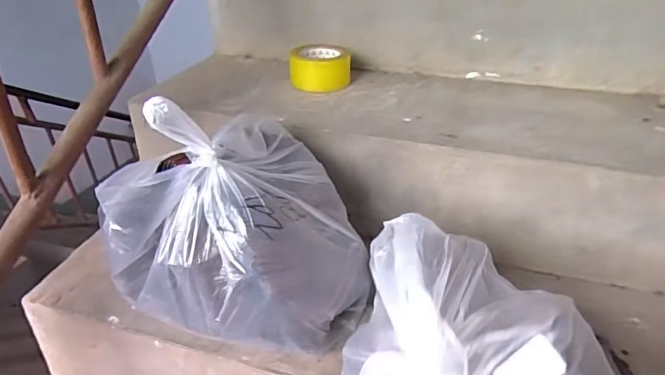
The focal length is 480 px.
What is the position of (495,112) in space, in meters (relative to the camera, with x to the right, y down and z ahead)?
(0.253, -0.116, 0.742)

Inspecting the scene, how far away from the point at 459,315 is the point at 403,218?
0.145m

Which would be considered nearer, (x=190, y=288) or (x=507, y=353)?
(x=507, y=353)

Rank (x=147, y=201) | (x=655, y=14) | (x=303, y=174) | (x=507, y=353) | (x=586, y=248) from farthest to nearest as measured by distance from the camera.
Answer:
(x=655, y=14), (x=586, y=248), (x=303, y=174), (x=147, y=201), (x=507, y=353)

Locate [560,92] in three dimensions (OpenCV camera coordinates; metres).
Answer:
(0.386, -0.161, 0.810)

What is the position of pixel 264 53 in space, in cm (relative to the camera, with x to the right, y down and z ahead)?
(-14.1, -27.7, 99.2)

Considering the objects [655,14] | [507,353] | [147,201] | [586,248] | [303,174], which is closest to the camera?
[507,353]

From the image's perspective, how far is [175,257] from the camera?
48.7cm

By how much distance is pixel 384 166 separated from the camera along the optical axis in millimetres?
689

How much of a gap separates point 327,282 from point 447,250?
0.132 m

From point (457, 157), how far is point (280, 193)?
0.265 metres

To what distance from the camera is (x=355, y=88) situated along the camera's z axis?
33.38 inches

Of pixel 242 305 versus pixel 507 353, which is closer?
pixel 507 353

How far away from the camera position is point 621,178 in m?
0.589

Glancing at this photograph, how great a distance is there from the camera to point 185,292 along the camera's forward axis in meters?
0.502

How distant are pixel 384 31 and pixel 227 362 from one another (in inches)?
25.19

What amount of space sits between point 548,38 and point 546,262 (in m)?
0.371

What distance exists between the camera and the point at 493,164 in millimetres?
640

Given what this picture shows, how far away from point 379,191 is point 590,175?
28.0cm

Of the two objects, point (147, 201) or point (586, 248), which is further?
point (586, 248)

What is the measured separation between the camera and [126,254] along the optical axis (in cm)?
50.2

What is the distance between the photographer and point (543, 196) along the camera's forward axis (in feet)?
2.073

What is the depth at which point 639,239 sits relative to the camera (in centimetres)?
62.0
